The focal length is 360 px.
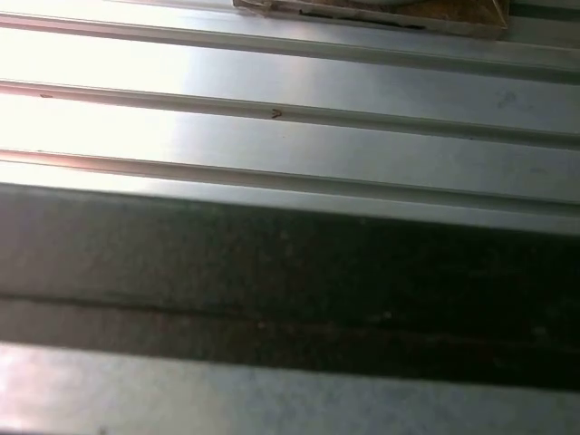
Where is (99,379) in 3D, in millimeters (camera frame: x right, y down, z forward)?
(-101, 84, 191)

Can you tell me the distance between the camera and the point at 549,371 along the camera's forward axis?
0.197m

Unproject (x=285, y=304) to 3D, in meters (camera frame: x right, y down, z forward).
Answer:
(-0.002, 0.044, 0.193)

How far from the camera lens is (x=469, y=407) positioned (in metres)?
0.194

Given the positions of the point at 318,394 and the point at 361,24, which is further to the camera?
the point at 361,24

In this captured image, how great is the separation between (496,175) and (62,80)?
25.3 centimetres

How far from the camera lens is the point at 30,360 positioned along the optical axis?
187 mm

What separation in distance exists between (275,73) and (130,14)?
93mm

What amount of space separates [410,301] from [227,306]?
0.324 feet

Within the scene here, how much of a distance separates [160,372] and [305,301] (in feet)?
0.284

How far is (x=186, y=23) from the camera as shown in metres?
0.209

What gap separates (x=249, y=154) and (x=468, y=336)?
0.158m

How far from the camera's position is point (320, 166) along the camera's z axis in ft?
0.655

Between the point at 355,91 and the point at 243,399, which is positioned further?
the point at 355,91

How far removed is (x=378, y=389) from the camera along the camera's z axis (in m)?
0.192

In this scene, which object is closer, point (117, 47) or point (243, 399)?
point (243, 399)

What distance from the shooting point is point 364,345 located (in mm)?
194

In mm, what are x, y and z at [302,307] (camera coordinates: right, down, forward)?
(8, 46, 193)

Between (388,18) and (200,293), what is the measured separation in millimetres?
188

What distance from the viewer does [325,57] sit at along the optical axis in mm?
211

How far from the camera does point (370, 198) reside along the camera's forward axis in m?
0.197
